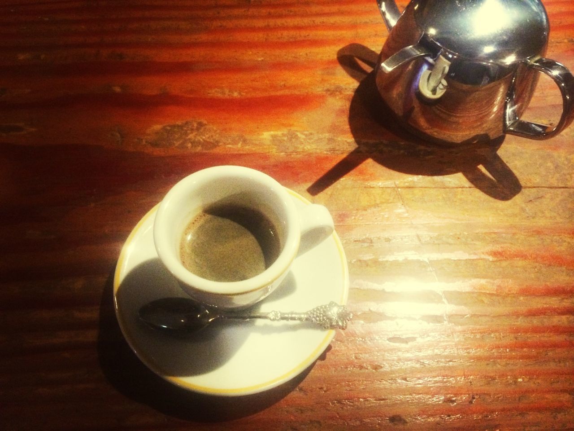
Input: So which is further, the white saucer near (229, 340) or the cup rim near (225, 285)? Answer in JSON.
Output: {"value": "white saucer"}
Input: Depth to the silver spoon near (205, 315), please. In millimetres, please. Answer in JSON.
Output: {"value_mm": 241}
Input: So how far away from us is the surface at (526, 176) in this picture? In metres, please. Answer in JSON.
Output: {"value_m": 0.316}
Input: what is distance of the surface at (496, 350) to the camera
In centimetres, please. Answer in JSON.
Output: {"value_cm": 26.3}
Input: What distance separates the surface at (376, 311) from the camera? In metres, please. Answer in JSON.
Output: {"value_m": 0.270}
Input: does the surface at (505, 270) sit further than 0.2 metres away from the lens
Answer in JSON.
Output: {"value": true}
